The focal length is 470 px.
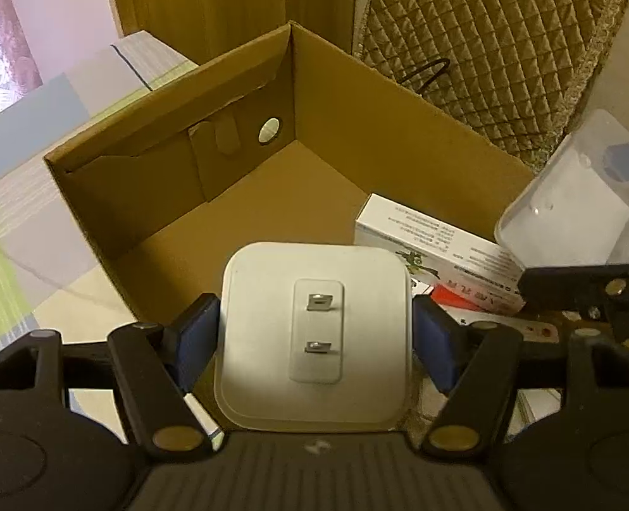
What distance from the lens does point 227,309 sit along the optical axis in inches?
5.43

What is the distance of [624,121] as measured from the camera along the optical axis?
0.625 metres

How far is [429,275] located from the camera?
12.16 inches

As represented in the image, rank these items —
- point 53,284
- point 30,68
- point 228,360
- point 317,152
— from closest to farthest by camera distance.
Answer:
point 228,360
point 53,284
point 317,152
point 30,68

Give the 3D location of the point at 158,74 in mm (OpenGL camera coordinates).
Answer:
(-181, 203, -494)

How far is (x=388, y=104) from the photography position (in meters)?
0.306

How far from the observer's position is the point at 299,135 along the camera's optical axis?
425 millimetres

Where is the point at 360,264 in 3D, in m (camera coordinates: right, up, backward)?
(0.014, -0.003, -0.143)

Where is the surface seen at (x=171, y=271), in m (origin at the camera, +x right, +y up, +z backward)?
(-0.112, -0.014, -0.361)

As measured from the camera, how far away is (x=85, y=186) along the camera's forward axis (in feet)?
0.954

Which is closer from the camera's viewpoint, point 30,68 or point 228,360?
point 228,360

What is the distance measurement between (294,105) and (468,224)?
7.26 inches

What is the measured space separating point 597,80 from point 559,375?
0.726m

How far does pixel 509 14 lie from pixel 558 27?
8.0 centimetres

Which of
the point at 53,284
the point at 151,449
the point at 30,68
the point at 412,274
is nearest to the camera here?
the point at 151,449

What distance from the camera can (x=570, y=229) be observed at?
0.179 m

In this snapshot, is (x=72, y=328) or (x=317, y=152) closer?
(x=72, y=328)

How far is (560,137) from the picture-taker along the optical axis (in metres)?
0.633

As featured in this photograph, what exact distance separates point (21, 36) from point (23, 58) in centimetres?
7.4

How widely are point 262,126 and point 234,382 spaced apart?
0.962 ft

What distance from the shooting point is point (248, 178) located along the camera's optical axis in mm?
410

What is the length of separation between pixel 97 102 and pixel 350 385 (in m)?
0.469
